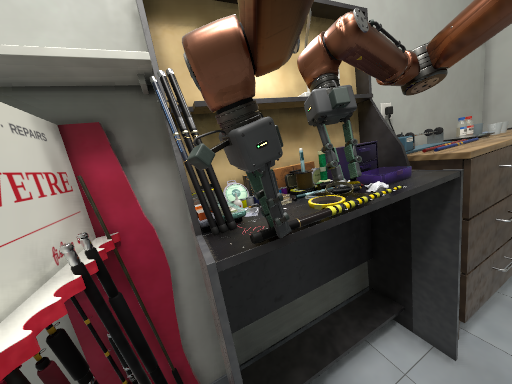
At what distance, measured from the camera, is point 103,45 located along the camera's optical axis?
507 mm

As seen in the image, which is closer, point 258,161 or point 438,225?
point 258,161

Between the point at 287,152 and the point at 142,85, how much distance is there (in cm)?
49.9

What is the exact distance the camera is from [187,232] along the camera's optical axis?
0.643 m

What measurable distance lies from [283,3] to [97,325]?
808 millimetres

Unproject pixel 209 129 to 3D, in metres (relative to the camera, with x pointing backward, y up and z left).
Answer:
(-0.606, 0.201, 0.149)

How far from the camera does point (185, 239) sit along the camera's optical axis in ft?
2.109

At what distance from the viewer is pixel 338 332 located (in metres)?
0.808

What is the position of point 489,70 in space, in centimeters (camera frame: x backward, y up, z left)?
(-136.9, 88.2, -169.5)

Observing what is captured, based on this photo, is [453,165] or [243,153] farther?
[453,165]

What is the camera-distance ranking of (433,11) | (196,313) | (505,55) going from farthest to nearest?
(505,55) > (433,11) > (196,313)

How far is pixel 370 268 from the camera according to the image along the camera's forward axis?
0.995 m

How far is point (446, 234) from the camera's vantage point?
67.1 cm

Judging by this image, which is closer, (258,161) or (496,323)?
(258,161)

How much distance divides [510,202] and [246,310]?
4.073 feet

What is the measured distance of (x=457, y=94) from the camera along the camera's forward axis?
126.9 cm

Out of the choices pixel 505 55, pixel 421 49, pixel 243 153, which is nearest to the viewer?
pixel 243 153

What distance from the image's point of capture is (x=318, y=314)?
0.938 meters

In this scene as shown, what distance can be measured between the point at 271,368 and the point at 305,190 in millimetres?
687

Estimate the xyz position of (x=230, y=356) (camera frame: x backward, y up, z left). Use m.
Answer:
(-0.325, -0.284, 0.044)

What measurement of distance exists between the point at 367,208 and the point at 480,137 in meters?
1.071

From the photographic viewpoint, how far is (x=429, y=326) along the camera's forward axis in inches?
31.23

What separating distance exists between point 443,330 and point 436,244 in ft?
1.192
